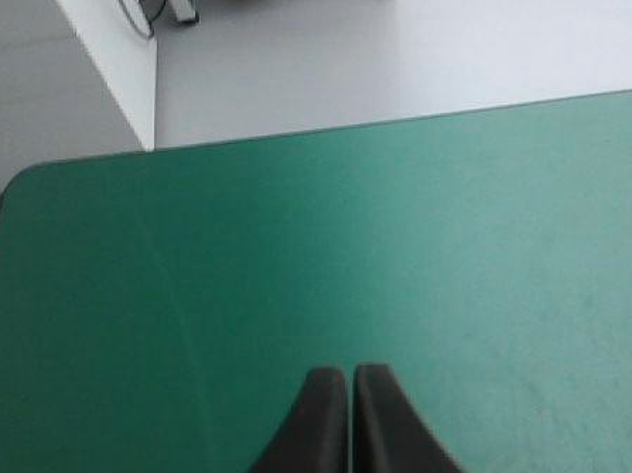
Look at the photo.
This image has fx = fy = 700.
**How far into the scene is the surface at (x=584, y=380), counting from the camera?**
18 in

**I want to know how far the surface at (x=157, y=429) is from the camera.**
19 in

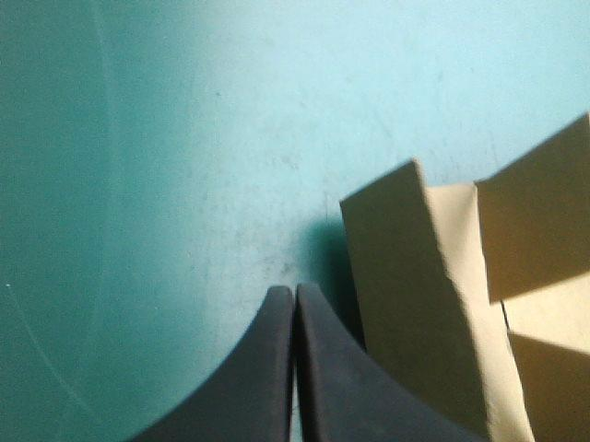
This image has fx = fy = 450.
**How far into the scene is the surface at (x=25, y=258), counting from the camera?**
12 in

**I want to know how far the surface at (x=288, y=299) is from the camera.**
4 in

